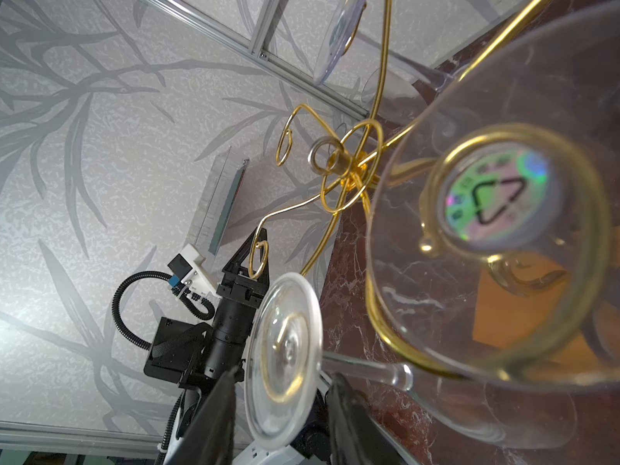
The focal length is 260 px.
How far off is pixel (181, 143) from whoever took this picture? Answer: around 26.5 inches
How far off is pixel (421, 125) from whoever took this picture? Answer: around 3.3 inches
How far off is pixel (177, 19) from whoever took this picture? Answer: around 26.5 inches
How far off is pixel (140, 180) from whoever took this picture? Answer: around 24.7 inches
